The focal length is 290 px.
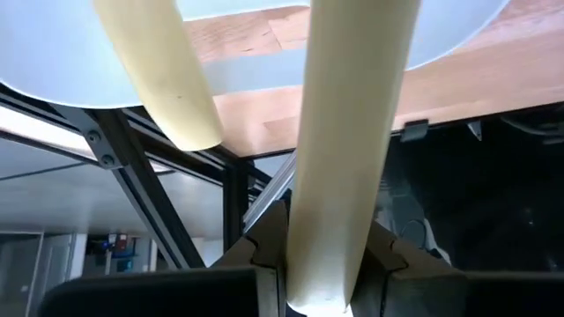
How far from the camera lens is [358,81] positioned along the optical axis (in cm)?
5.3

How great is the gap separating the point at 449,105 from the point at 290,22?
0.213 metres

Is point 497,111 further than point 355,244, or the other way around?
point 497,111

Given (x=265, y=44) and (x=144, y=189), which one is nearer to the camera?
(x=265, y=44)

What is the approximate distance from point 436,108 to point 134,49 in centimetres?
31.0

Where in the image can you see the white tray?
(53, 53)

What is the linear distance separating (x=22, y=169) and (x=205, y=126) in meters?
3.485

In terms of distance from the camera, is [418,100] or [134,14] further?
[418,100]

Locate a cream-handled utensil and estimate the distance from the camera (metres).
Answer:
(344, 132), 0.057 metres

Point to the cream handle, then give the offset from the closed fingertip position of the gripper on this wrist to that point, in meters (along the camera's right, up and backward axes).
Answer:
[322, 256], offset (-0.001, -0.004, 0.041)

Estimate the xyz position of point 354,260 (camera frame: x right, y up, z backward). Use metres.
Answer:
(0.017, -0.024, -0.070)

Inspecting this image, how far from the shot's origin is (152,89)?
7.7cm

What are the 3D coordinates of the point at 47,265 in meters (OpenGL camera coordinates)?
(-3.644, -1.603, -4.337)

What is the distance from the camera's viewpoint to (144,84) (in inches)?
2.99

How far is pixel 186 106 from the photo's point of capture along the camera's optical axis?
0.083 meters

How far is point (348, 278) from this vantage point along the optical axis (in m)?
0.072

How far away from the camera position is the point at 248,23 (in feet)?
0.562

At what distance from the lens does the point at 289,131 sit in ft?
1.108

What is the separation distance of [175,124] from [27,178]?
3.562 meters

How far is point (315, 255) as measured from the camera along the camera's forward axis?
6.9 cm
